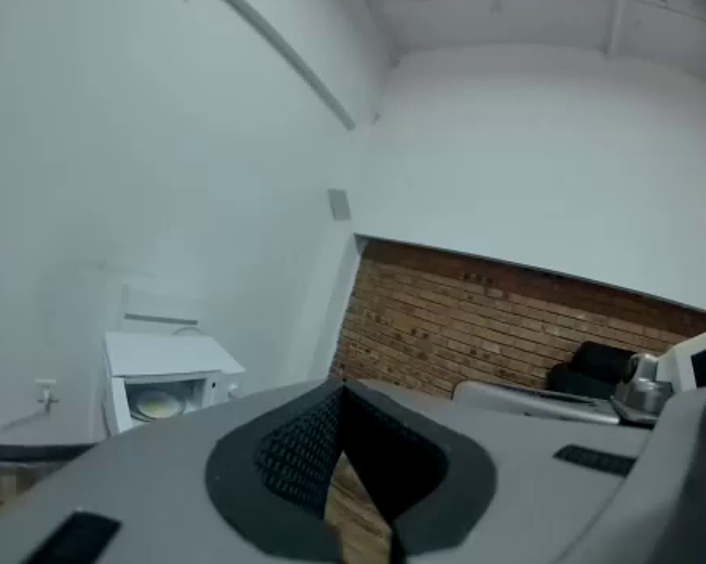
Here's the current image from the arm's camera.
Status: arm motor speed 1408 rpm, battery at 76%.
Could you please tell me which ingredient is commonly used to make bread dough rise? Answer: Yeast
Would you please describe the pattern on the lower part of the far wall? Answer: It has rows of brown and tan bricks.
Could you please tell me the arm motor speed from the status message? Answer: 1408 rpm
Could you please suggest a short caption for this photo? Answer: Tilted view of a white-walled room
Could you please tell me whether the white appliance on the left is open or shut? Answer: It is open, with its inside visible.
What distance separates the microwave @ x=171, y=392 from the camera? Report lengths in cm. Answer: about 72.7 centimeters
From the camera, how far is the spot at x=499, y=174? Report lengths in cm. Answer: about 116.9 centimeters
